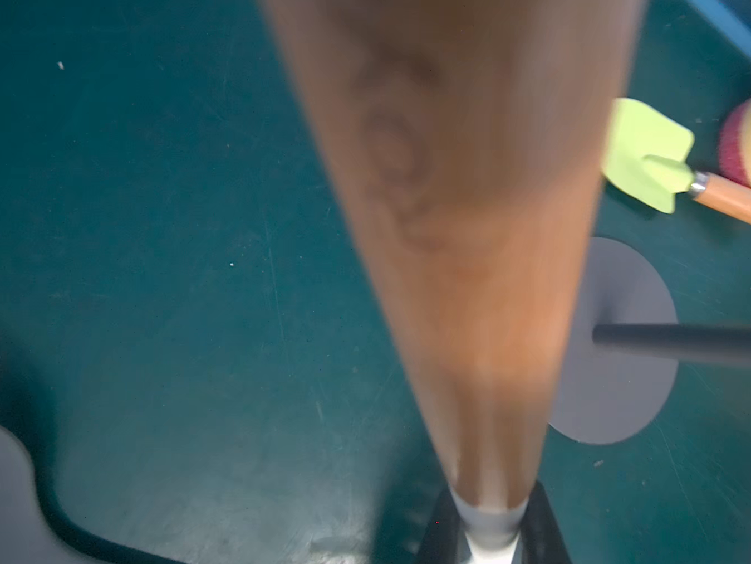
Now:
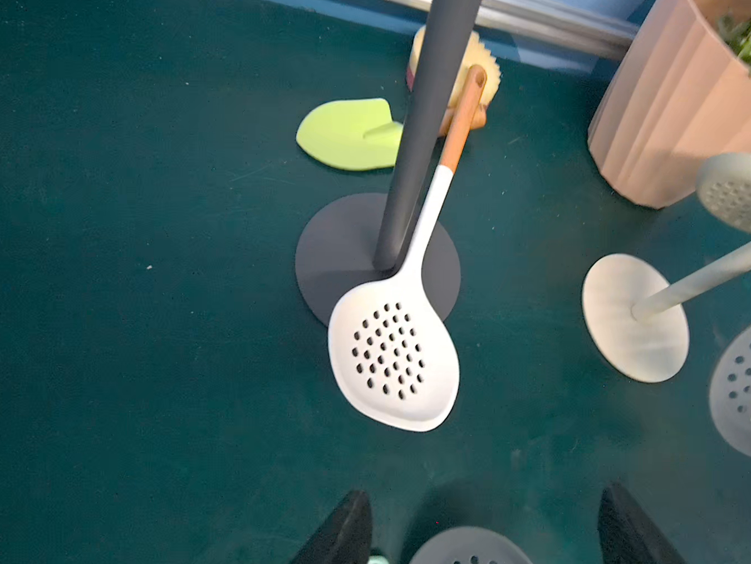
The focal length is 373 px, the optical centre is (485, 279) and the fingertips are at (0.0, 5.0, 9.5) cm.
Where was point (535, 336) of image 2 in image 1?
[702, 509]
